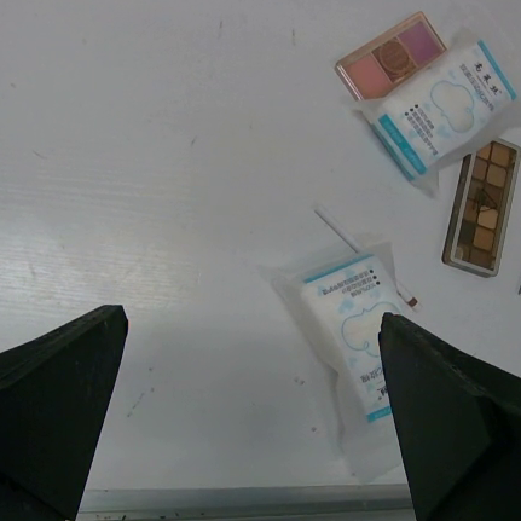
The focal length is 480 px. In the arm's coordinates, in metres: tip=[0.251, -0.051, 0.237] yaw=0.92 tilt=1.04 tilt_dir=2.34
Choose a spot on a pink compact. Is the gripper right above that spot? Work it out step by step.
Pink compact: pixel (389, 56)
Where the gripper would land: (190, 329)
Offset right in the picture ≈ 0.171 m
Offset up in the picture ≈ 0.244 m
Picture right, in the arm's axes = (cos(yaw), sin(yaw)) = (cos(0.92), sin(0.92)) = (0.606, 0.796)
Picture up, in the arm's axes = (-sin(yaw), cos(yaw)) = (-0.796, 0.606)
Move = offset right × picture right + offset up × picture up = 0.171 × (0.606, 0.796) + 0.244 × (-0.796, 0.606) = (-0.091, 0.284) m
Goal = tip + move = (0.251, -0.051) + (-0.091, 0.284) = (0.160, 0.233) m
Distance to move = √((-0.091)² + 0.284²) = 0.298 m
Lined up (within 0.02 m)? 0.298 ≥ 0.02, so no
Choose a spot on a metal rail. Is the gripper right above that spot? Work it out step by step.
Metal rail: pixel (245, 505)
Where the gripper would land: (190, 329)
Offset right in the picture ≈ 0.047 m
Offset up in the picture ≈ -0.136 m
Picture right, in the arm's axes = (cos(yaw), sin(yaw)) = (cos(0.92), sin(0.92)) = (0.606, 0.796)
Picture up, in the arm's axes = (-sin(yaw), cos(yaw)) = (-0.796, 0.606)
Move = offset right × picture right + offset up × picture up = 0.047 × (0.606, 0.796) + (-0.136) × (-0.796, 0.606) = (0.137, -0.045) m
Goal = tip + move = (0.251, -0.051) + (0.137, -0.045) = (0.388, -0.096) m
Distance to move = √(0.137² + (-0.045)²) = 0.144 m
Lined up (within 0.02 m)? 0.144 ≥ 0.02, so no
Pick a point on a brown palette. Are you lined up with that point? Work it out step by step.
Brown palette: pixel (482, 206)
Where the gripper would land: (190, 329)
Offset right in the picture ≈ 0.262 m
Offset up in the picture ≈ 0.113 m
Picture right, in the arm's axes = (cos(yaw), sin(yaw)) = (cos(0.92), sin(0.92)) = (0.606, 0.796)
Picture up, in the arm's axes = (-sin(yaw), cos(yaw)) = (-0.796, 0.606)
Move = offset right × picture right + offset up × picture up = 0.262 × (0.606, 0.796) + 0.113 × (-0.796, 0.606) = (0.069, 0.277) m
Goal = tip + move = (0.251, -0.051) + (0.069, 0.277) = (0.320, 0.226) m
Distance to move = √(0.069² + 0.277²) = 0.285 m
Lined up (within 0.02 m)? 0.285 ≥ 0.02, so no
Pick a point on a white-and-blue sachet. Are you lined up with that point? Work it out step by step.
White-and-blue sachet: pixel (440, 105)
Where the gripper would land: (190, 329)
Offset right in the picture ≈ 0.199 m
Offset up in the picture ≈ 0.186 m
Picture right, in the arm's axes = (cos(yaw), sin(yaw)) = (cos(0.92), sin(0.92)) = (0.606, 0.796)
Picture up, in the arm's axes = (-sin(yaw), cos(yaw)) = (-0.796, 0.606)
Move = offset right × picture right + offset up × picture up = 0.199 × (0.606, 0.796) + 0.186 × (-0.796, 0.606) = (-0.027, 0.271) m
Goal = tip + move = (0.251, -0.051) + (-0.027, 0.271) = (0.224, 0.220) m
Distance to move = √((-0.027)² + 0.271²) = 0.272 m
Lined up (within 0.02 m)? 0.272 ≥ 0.02, so no
